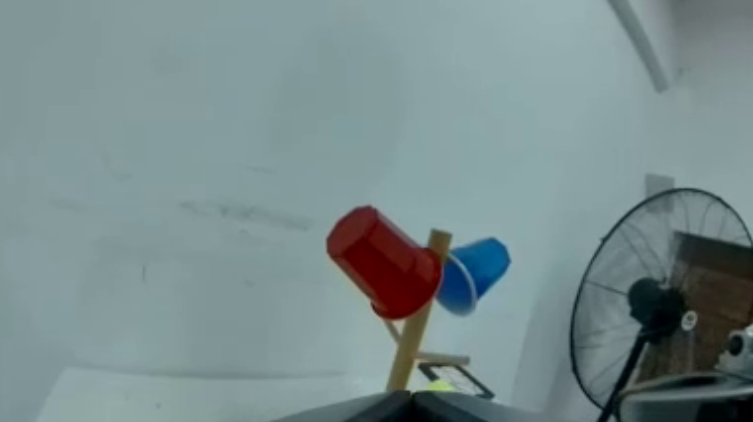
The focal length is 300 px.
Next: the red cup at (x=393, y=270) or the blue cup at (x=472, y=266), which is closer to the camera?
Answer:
red cup
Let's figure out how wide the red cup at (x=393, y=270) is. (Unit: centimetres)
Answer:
5.1
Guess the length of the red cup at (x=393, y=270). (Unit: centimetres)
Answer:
9.0
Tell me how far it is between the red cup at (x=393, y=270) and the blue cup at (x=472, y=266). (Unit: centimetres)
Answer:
10.4
